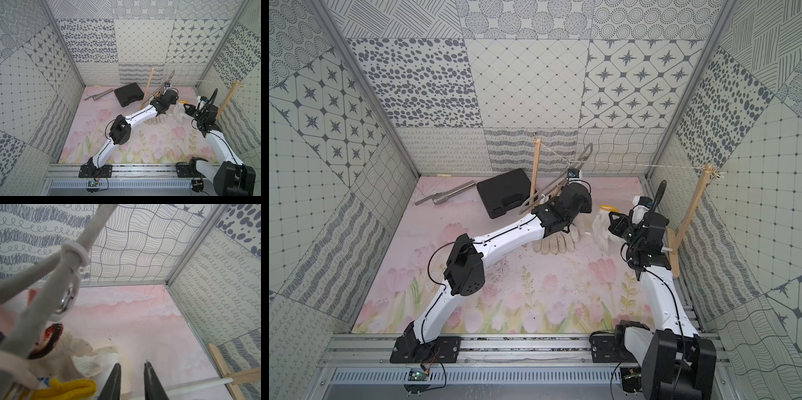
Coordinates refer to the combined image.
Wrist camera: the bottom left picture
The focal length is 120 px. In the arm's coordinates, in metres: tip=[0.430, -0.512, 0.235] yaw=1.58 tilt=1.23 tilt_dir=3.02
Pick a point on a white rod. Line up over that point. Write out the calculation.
White rod: pixel (184, 388)
Going straight down, the gripper lands at: (99, 397)
Offset right in the image ≈ 0.219 m
Offset up in the image ≈ 0.024 m
Image right, in the arm's axes = (cos(yaw), sin(yaw)) = (cos(1.58), sin(1.58)) = (-0.009, 1.000)
Image up, in the arm's axes = (-sin(yaw), cos(yaw)) = (-1.000, -0.009)
Move = offset right · image right + offset up · image up = 0.219 · (-0.009, 1.000) + 0.024 · (-1.000, -0.009) = (-0.026, 0.219) m
New position = tip + move = (0.430, -0.512) + (-0.026, 0.219) = (0.404, -0.293) m
Length of the move = √((-0.026)² + 0.219²) = 0.221 m
Lined up to begin with (within 0.02 m)? 0.221 ≥ 0.02, so no
